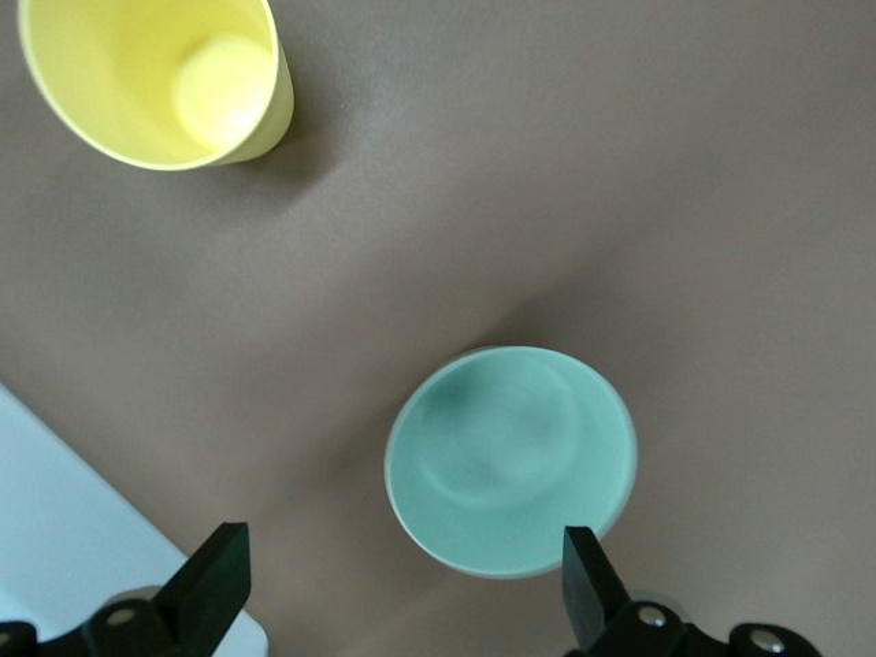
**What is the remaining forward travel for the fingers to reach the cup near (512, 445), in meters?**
Looks like 0.132 m.

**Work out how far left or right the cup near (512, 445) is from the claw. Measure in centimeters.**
I'd say 4.9 cm right.

